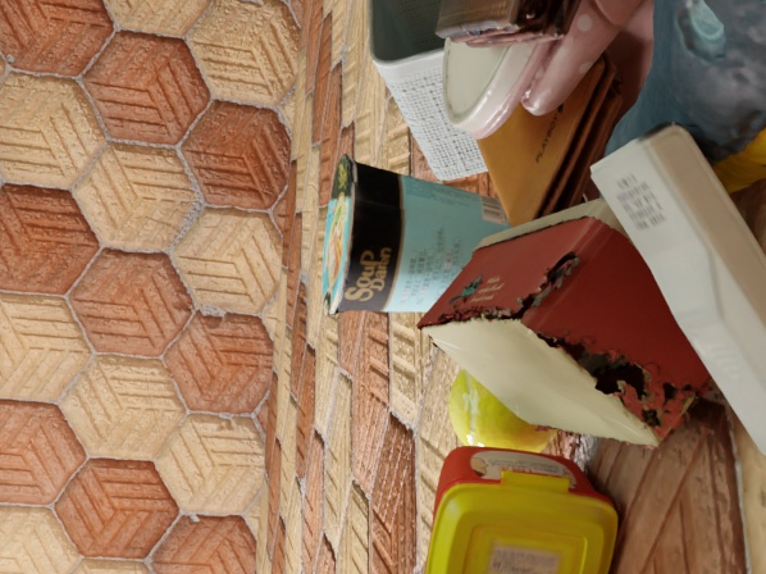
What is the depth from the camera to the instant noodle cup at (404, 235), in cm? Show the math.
Edges: (324, 227), (509, 227)
Physical size across the view ≈ 12.7 cm
Apparent size = 509 - 324 = 185 px
Focal length ≈ 1180 px
Distance from the camera = focal length · physical size / apparent size = 1180 · 12.7 / 185 = 81.0 cm
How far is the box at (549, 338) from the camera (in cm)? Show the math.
Edges: (483, 241), (674, 430)
Physical size across the view ≈ 11.9 cm
Apparent size = √((674 - 483)² + (430 - 241)²) = 269 px
Distance from the camera = focal length · physical size / apparent size = 1180 · 11.9 / 269 = 52.2 cm
